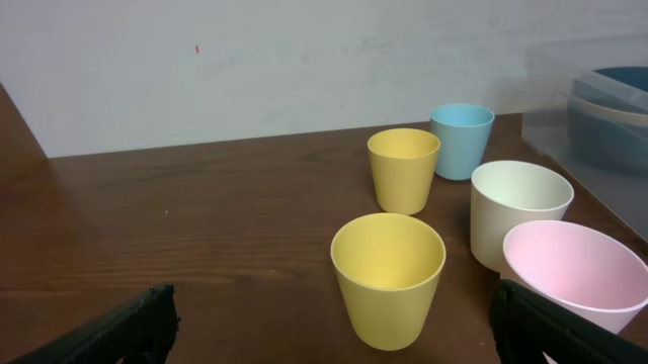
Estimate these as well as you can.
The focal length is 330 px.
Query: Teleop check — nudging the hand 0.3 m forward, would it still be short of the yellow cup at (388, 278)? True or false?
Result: False.
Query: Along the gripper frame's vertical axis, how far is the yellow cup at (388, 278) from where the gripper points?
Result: Down 0.123 m.
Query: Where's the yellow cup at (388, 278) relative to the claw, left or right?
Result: right
